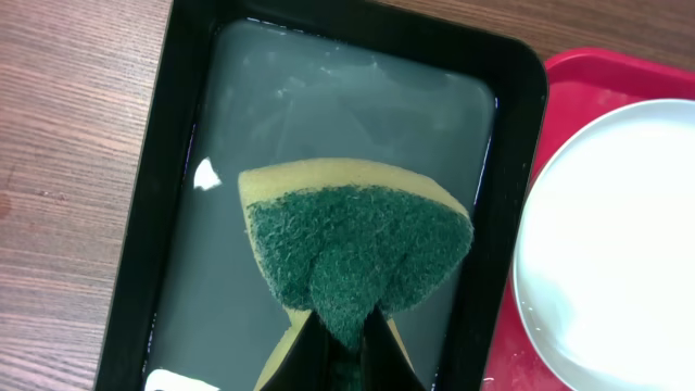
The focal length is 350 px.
Prompt: What's the distance to the point at x=381, y=354 from the camera position?
A: 6.5 cm B: 3.6 cm
Response: A

Prompt: How far away does the point at x=307, y=217 sit from the point where this was shot?
A: 7.6 cm B: 5.2 cm C: 11.1 cm
Response: A

Prompt: Can you tell how far the point at x=361, y=303 is from the camera?
A: 16.0 cm B: 7.9 cm C: 32.2 cm D: 64.9 cm
Response: B

